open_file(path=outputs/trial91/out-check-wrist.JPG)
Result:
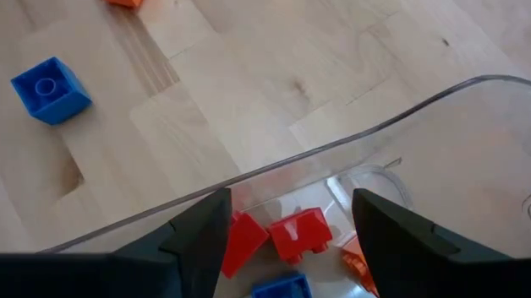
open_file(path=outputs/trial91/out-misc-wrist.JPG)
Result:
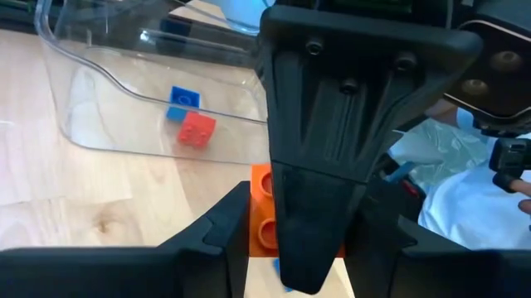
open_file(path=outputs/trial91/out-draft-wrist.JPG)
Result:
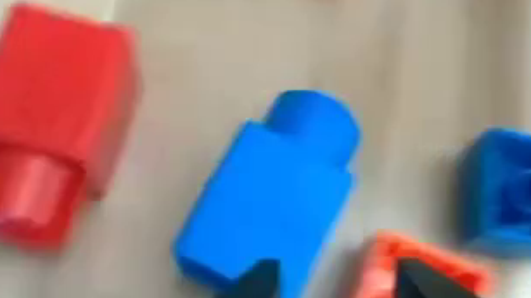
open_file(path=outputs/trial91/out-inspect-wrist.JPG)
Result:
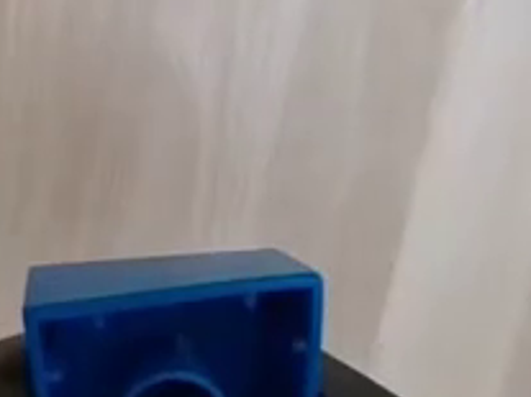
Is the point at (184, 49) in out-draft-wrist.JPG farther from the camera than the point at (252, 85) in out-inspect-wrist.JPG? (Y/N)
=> N
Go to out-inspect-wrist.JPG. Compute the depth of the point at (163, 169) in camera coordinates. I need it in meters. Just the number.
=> 0.267
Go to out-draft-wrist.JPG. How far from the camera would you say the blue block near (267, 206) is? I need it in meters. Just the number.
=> 0.136
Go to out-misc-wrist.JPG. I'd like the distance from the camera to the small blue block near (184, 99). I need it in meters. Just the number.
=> 0.329
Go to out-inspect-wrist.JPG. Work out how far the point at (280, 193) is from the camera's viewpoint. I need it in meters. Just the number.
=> 0.276
